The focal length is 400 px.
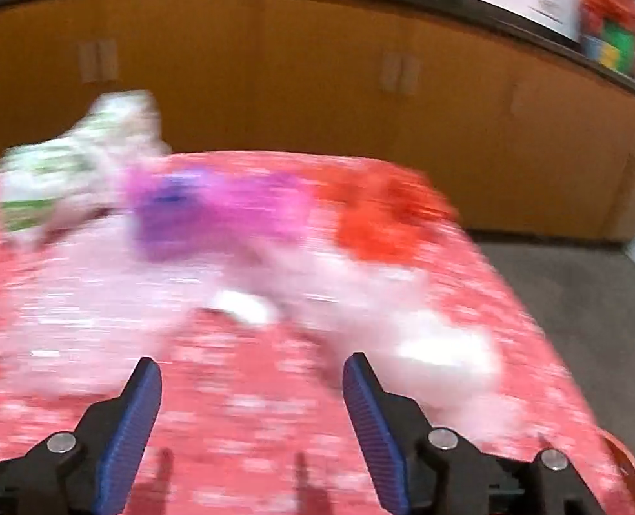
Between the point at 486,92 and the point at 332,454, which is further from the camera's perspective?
the point at 486,92

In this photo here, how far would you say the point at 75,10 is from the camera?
2.235 ft

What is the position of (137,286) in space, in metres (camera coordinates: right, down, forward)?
(-0.113, 0.018, 0.232)

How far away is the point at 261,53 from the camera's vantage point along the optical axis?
0.860 metres

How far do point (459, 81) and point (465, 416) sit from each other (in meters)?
1.029

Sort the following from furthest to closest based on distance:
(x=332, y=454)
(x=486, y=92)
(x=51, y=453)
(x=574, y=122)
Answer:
(x=574, y=122)
(x=486, y=92)
(x=332, y=454)
(x=51, y=453)

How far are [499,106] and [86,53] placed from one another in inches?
44.86

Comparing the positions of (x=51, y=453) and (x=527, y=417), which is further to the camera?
(x=527, y=417)

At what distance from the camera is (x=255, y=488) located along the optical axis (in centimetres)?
15.9

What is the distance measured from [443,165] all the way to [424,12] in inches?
18.00

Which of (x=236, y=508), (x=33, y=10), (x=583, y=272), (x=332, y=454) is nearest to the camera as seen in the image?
(x=236, y=508)

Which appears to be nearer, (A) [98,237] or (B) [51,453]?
(B) [51,453]

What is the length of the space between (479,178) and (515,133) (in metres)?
0.196

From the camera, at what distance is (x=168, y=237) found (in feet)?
0.767

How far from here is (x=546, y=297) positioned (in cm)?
118.7

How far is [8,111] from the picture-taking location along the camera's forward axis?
0.772 meters

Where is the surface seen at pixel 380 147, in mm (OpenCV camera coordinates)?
(181, -303, 1072)

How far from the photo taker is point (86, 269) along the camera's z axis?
234mm

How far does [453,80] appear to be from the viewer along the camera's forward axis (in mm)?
980

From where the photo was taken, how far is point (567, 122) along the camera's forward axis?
3.621 feet

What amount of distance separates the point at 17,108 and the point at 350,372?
112.1 centimetres

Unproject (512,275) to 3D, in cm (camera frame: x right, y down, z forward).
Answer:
(67.5, 5.9, 125.5)

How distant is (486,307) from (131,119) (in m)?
0.342
